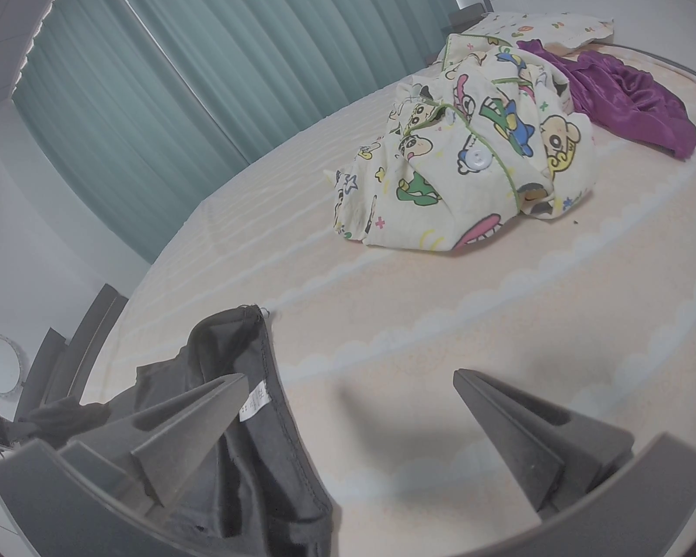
So how much further back is point (194,107) than point (352,321), then (cm)? Return JSON.
=> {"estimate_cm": 86.6}
From where this photo was taken, how far away is point (354,114) (cm)? Return JSON.
=> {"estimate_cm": 63.8}
How far away does point (325,379) sit from the point where this was shot (cm)? Return JSON.
=> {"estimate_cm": 14.0}
Please determine how far apart point (343,324) and point (352,321) are. [cm] Return JSON.
=> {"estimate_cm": 0.7}
How much distance separates the camera from point (283,327) (cm)? Return JSON.
=> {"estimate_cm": 18.6}
What's the camera's distance to point (343,324) (cm)? Return JSON.
=> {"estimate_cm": 16.0}
Is the separation between point (447,122) and the camera under 40 cm? Return JSON.
=> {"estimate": true}
